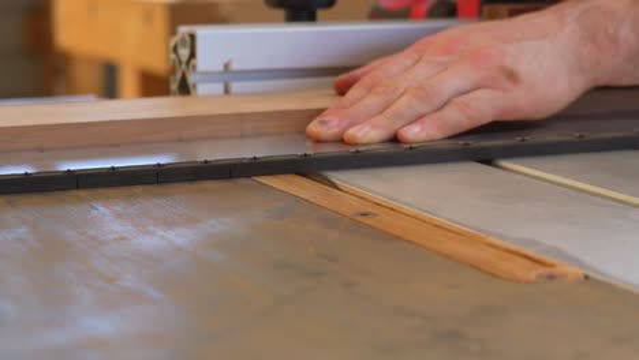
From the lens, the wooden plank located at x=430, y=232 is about 89.8 centimeters away.
